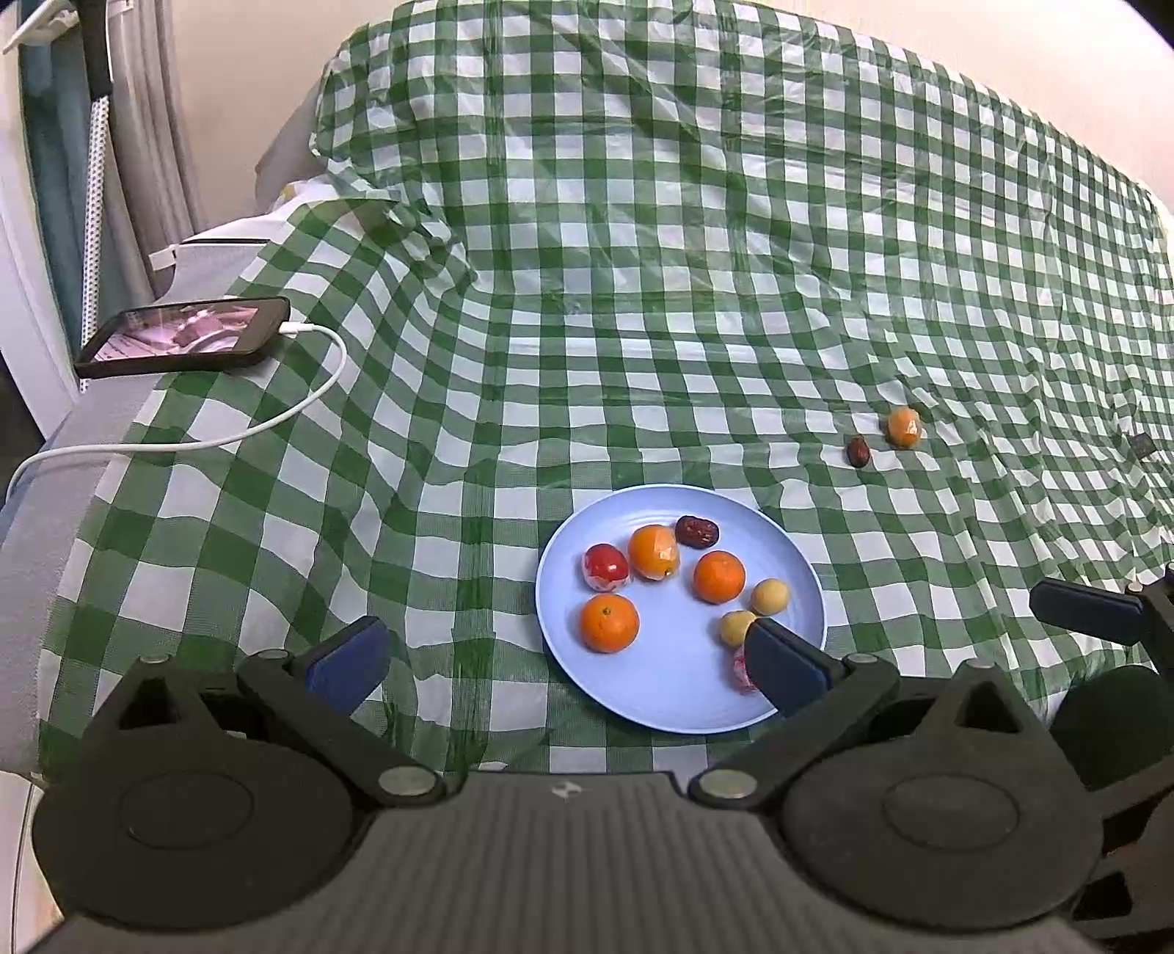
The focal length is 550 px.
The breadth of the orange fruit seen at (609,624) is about 1.4 inches.
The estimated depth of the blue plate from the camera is 12.8 inches.
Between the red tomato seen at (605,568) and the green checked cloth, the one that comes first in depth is the red tomato.
